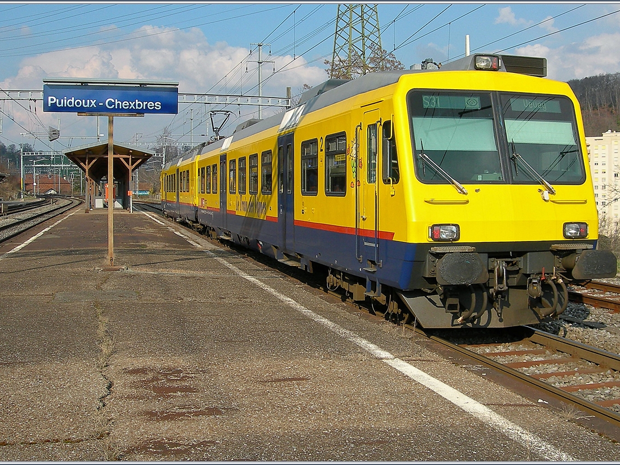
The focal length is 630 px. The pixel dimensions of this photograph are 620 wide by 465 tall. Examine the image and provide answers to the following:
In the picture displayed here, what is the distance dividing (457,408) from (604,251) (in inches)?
119

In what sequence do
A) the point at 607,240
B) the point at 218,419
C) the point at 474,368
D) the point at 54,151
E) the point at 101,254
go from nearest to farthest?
the point at 218,419 → the point at 474,368 → the point at 101,254 → the point at 607,240 → the point at 54,151

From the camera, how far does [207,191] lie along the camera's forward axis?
20708mm

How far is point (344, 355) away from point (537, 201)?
2716mm

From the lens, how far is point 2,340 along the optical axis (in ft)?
22.5

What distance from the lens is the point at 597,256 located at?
6.83 m

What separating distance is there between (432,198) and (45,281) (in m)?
7.42

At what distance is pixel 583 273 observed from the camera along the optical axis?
6.84 m

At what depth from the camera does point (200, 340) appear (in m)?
7.04

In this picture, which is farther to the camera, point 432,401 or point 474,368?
point 474,368

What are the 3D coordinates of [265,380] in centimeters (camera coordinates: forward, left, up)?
(560, 39, -131)

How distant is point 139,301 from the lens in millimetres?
9320

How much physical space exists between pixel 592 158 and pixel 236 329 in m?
50.8

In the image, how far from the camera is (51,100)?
1205cm

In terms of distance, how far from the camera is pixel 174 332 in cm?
740

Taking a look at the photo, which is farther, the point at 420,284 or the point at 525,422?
the point at 420,284

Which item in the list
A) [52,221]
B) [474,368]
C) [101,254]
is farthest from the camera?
[52,221]

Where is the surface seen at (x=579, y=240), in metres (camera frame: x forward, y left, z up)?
(7.04, -2.99, -0.09)

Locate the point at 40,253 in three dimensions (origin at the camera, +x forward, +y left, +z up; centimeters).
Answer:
(1579, 673, -51)

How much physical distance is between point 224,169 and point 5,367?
39.7 ft

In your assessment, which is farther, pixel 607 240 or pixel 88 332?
pixel 607 240

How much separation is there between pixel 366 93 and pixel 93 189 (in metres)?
40.5

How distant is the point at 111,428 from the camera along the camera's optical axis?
14.5 feet
